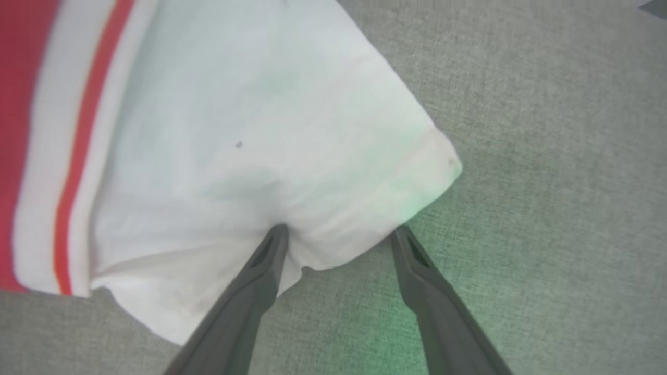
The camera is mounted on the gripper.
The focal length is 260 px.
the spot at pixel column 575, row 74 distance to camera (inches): 5
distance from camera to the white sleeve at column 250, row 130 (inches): 4
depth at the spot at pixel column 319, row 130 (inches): 4
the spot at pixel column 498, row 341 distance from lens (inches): 5
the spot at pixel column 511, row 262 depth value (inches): 5
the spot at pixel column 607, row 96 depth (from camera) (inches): 5
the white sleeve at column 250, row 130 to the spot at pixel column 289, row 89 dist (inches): 1
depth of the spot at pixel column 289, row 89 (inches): 4
